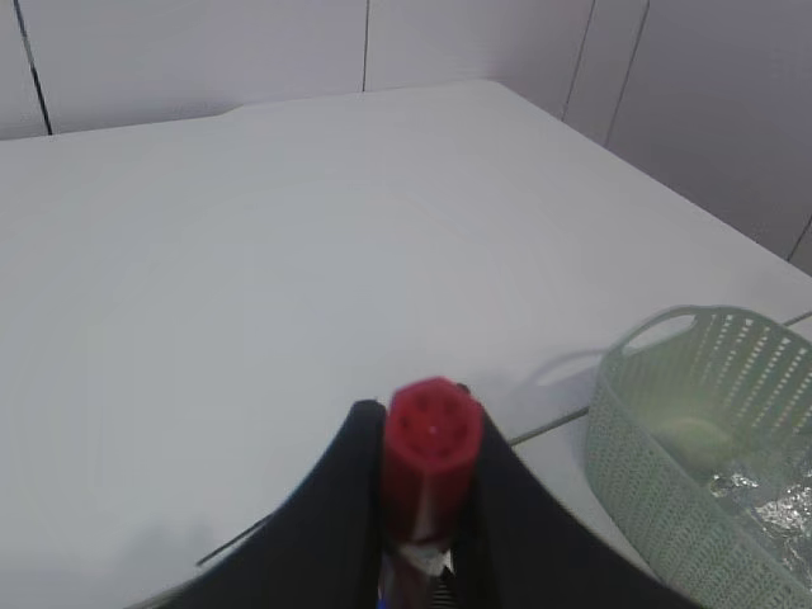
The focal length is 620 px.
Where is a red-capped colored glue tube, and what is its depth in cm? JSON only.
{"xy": [433, 432], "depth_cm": 7.8}
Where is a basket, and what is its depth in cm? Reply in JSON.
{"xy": [703, 386], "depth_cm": 44.1}
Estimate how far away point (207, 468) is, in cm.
39.1
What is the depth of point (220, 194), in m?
0.64
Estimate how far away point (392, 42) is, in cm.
84.3
